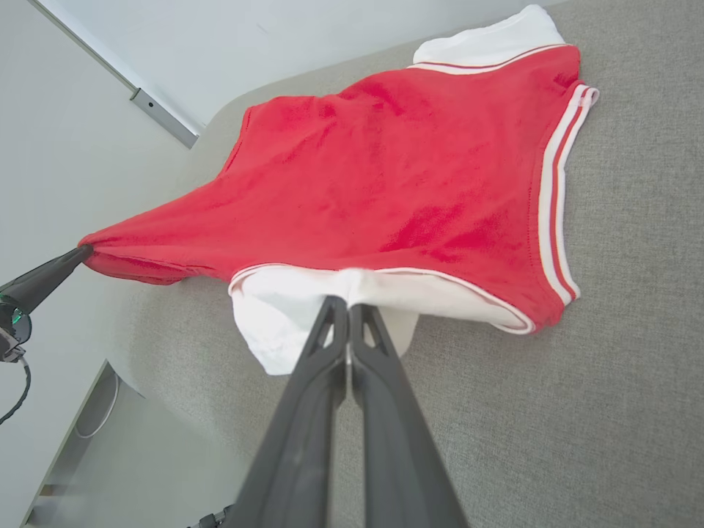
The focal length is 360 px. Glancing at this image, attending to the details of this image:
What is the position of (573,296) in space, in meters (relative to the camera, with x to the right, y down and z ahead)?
(0.118, 0.018, 0.187)

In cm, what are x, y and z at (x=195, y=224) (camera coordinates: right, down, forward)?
(-16.3, -4.0, 37.7)

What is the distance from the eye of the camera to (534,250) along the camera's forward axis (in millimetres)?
201

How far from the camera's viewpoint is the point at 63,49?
2.650ft

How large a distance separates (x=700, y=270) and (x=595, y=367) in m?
0.070

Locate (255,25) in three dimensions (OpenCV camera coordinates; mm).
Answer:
(-180, -446, 664)

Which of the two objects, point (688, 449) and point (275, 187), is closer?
point (688, 449)

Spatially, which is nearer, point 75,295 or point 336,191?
point 336,191

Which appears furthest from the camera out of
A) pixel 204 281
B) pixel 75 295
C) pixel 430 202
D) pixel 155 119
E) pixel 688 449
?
pixel 155 119

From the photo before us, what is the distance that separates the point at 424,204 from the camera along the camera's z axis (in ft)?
0.846

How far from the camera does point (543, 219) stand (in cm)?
20.5

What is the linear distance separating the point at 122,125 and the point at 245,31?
1.544ft

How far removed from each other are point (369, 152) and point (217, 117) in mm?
438

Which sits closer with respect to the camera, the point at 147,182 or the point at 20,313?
the point at 20,313

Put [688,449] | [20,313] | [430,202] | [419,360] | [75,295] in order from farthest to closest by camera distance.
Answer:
[75,295]
[20,313]
[430,202]
[419,360]
[688,449]

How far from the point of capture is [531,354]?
0.194m

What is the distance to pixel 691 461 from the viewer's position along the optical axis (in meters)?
0.146

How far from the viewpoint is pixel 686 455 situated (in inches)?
5.79

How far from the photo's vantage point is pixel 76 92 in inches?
33.09

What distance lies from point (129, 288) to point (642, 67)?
609 millimetres

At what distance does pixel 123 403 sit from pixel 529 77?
1148 millimetres

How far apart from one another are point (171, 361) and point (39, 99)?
31.41 inches

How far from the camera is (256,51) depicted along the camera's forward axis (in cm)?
72.2
